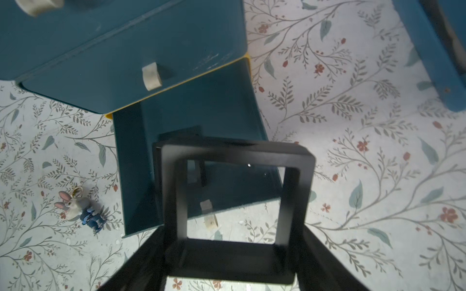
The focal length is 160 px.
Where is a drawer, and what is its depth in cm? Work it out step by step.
Location: (193, 37)
Edges: (50, 97), (243, 15)
Apparent size = √((243 − 50)² + (97 − 15)²) = 210 px
Real size ≈ 18.2 cm
Depth = focal length × real size ÷ apparent size = 160 × 18.2 ÷ 210 = 13.9 cm
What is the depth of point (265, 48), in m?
0.257
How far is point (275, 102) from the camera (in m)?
0.241
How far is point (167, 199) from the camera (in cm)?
8.0
